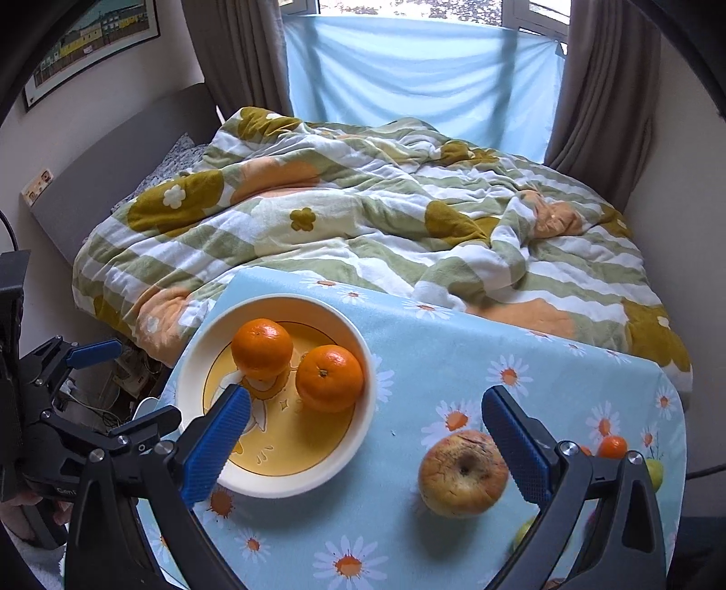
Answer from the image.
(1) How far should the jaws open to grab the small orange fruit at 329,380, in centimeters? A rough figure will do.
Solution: Approx. 6 cm.
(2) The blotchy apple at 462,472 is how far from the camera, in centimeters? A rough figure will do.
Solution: Approx. 17 cm.
